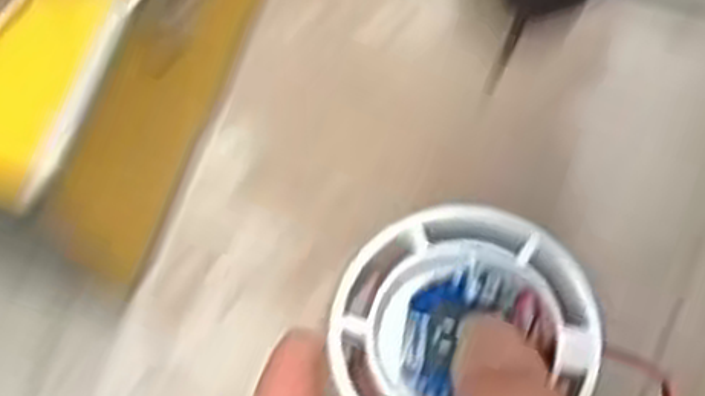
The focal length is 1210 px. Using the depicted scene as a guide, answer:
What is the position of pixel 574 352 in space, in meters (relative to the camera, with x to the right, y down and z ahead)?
(0.044, 0.030, 0.236)

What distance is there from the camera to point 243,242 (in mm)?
304

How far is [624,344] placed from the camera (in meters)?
0.288

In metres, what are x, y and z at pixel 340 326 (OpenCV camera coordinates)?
(-0.002, 0.025, 0.237)

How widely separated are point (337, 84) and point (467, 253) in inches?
3.50

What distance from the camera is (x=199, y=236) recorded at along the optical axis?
1.000 feet

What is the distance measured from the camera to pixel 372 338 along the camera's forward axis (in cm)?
23.8

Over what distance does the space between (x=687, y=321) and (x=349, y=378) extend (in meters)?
0.094

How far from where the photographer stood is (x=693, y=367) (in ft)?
0.913

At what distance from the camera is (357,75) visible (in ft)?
1.045

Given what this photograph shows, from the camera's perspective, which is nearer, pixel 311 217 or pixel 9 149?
pixel 9 149

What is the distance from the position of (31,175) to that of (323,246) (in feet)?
0.300

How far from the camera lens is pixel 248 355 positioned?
11.56 inches

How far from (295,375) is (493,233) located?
51mm

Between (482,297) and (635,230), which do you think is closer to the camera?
(482,297)

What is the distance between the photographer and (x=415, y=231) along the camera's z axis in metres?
0.244

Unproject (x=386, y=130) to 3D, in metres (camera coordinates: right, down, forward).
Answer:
(0.009, -0.017, 0.314)

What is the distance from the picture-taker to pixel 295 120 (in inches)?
12.45

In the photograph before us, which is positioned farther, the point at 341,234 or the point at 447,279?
the point at 341,234

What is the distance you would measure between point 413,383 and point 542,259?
0.036 m

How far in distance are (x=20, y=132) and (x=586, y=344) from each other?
116 mm
